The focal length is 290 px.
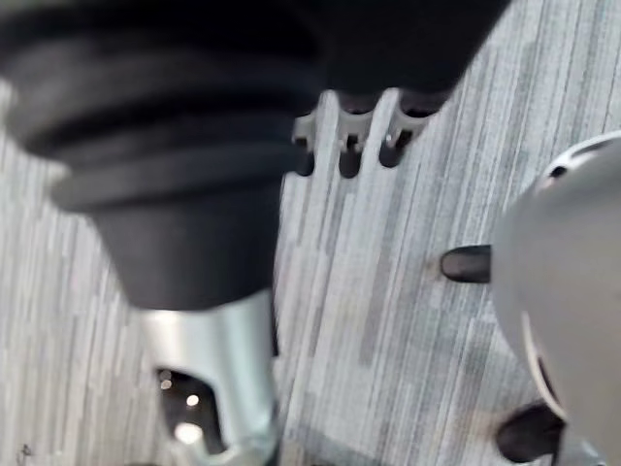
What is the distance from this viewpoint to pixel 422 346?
566 millimetres

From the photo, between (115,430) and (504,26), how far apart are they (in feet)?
4.75

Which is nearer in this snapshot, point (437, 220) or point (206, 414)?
point (206, 414)

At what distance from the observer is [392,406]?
0.58 m

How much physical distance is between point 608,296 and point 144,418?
107.8 cm

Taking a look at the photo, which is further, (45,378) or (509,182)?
(45,378)

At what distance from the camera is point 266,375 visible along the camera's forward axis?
63 millimetres

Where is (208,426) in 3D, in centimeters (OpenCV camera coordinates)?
(-2.5, 4.9, 7.9)

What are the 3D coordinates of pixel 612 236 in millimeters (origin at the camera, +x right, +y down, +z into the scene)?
(138, -3, 128)

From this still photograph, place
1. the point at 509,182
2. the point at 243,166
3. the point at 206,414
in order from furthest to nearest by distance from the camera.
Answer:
the point at 509,182
the point at 206,414
the point at 243,166

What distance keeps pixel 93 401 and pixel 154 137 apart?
50.66 inches

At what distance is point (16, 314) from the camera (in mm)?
1261

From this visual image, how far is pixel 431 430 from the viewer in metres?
0.56

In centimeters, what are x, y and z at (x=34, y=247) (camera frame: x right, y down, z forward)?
(-112.2, 1.5, 121.4)

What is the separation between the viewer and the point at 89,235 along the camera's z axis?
1.04m

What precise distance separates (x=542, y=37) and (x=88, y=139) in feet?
2.50

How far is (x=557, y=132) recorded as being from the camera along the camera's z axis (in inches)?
19.78

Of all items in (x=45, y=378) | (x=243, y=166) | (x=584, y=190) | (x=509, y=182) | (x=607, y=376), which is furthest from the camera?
(x=45, y=378)

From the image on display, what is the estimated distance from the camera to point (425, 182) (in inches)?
22.67

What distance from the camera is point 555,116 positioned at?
0.51m

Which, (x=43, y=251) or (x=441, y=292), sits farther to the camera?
(x=43, y=251)

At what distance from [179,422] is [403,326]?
0.57 meters

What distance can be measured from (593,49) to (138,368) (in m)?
1.30
